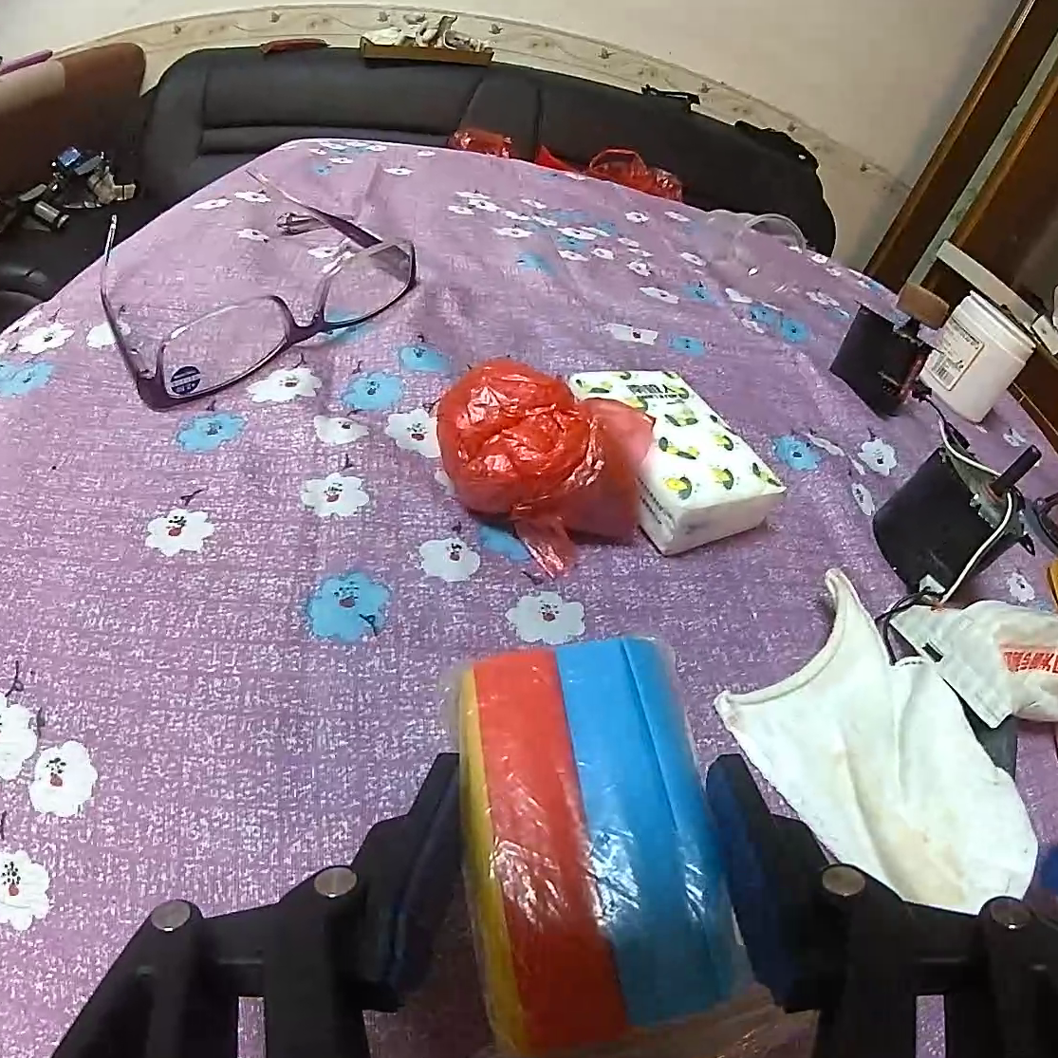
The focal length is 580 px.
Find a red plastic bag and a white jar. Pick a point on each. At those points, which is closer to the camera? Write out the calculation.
Red plastic bag: at (545, 458), depth: about 15.7 cm
White jar: at (982, 351), depth: about 39.4 cm
Compare the depths: 15.7 < 39.4
Answer: red plastic bag
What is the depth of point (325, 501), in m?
0.16
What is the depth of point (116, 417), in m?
0.14
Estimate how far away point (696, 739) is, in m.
0.15
